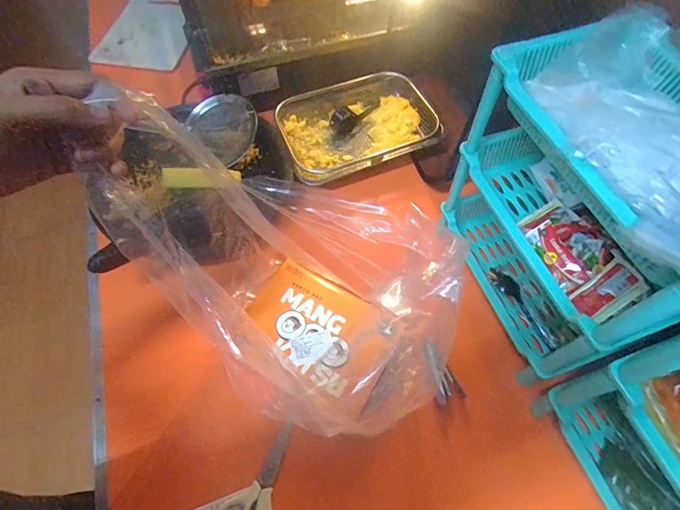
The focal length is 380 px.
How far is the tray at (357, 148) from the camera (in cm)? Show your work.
Edges: (287, 148), (426, 99)
Real size ≈ 30.2 cm
Size in pixels = √((426 − 287)² + (148 − 99)²) = 147 px
Distance = focal length × real size / size in pixels = 380 × 30.2 / 147 = 78.1 cm
